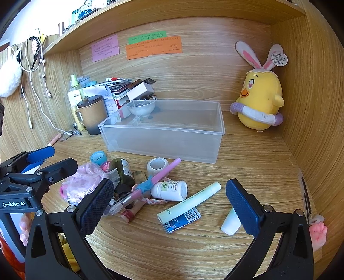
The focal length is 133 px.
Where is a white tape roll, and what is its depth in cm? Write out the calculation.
Location: (157, 165)
Endpoints: (147, 172), (164, 158)
Apparent size = √((164 − 147)² + (172 − 158)²) = 22 px
Physical size ≈ 4.0 cm
Distance = focal length × physical size ÷ apparent size = 133 × 4.0 ÷ 22 = 24.2 cm
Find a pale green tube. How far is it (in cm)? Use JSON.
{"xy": [189, 202], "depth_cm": 16.6}
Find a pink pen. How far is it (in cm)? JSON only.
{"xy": [148, 183], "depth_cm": 18.4}
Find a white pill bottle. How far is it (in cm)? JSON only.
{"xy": [169, 190], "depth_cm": 17.2}
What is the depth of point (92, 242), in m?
0.129
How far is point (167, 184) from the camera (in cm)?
18.0
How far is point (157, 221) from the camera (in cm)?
16.5
